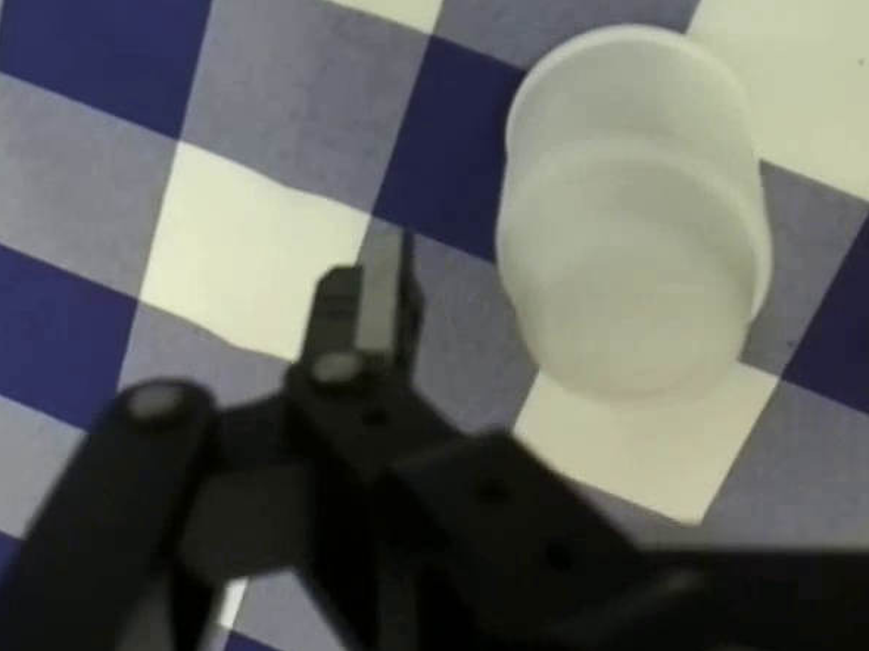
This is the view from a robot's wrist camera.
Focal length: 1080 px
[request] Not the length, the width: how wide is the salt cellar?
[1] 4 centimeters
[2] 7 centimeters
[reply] 1
